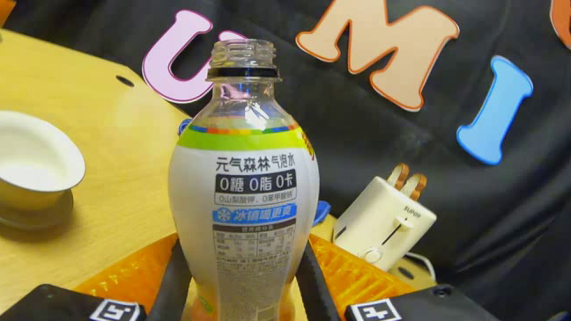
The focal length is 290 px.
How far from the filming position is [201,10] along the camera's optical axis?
0.73 metres

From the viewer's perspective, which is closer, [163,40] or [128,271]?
[128,271]

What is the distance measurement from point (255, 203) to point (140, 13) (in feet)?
3.15

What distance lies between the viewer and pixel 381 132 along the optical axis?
0.69 metres

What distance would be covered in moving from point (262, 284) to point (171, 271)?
3.8 cm

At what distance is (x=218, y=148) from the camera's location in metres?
0.09

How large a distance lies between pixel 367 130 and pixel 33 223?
2.276 ft

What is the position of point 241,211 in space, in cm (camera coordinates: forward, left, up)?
(9.0, 1.4, -1.9)

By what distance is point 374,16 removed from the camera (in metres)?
0.64

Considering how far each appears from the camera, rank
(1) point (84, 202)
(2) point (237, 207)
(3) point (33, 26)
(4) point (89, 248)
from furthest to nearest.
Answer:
(3) point (33, 26) > (1) point (84, 202) > (4) point (89, 248) > (2) point (237, 207)

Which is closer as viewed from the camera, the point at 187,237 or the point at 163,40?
the point at 187,237

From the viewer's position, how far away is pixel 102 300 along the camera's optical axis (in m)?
0.07

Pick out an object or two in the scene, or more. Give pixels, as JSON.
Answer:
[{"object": "teacup", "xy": [25, 157]}, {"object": "water bottle", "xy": [245, 202]}]

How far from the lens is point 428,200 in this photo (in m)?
0.68

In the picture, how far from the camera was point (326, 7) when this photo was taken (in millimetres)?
660

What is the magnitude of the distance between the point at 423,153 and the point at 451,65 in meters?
0.28

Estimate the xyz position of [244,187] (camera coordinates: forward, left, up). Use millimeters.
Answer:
(89, 13, -10)

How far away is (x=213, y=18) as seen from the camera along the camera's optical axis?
0.73 m
